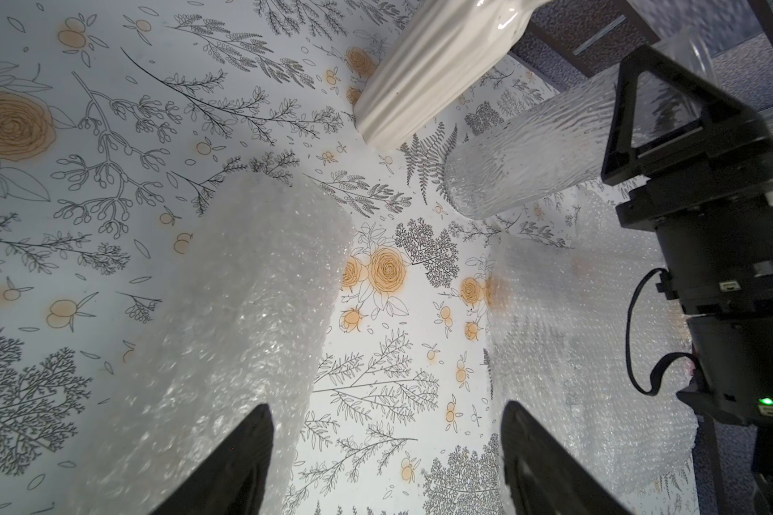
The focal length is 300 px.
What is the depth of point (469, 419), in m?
0.302
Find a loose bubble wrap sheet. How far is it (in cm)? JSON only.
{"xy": [577, 326], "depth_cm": 40.6}
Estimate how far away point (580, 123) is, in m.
0.222
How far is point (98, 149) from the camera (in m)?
0.191
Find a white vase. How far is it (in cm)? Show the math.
Position in the image: (437, 62)
Opposite edges: (419, 6), (485, 73)
Size in pixels = √((485 - 419)² + (73 - 6)²) = 94 px
Actual size ≈ 5.7 cm
Depth = focal length × actual size / size in pixels = 300 × 5.7 / 94 = 18.2 cm
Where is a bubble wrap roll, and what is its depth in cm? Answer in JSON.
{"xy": [248, 326], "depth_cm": 14.8}
